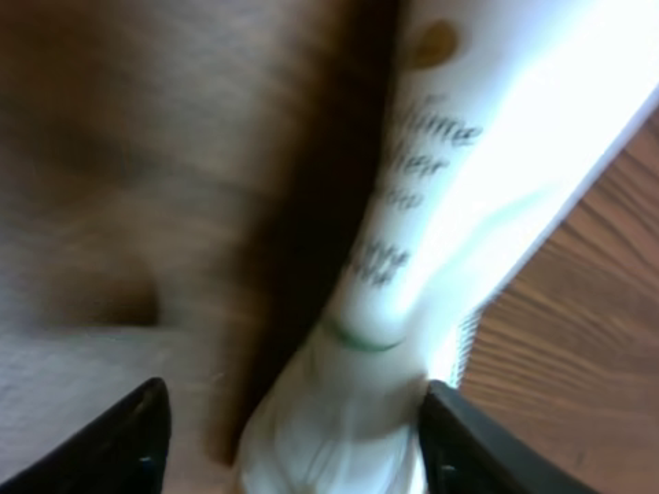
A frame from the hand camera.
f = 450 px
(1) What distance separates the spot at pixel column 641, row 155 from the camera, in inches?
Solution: around 6.8 in
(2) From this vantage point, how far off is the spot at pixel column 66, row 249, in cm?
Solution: around 9.2 cm
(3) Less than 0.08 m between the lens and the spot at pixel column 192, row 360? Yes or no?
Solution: no
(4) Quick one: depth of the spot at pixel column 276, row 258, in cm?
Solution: around 11.7 cm
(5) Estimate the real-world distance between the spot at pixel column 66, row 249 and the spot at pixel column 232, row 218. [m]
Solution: around 0.038 m
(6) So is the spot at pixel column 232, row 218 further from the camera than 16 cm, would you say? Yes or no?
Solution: no
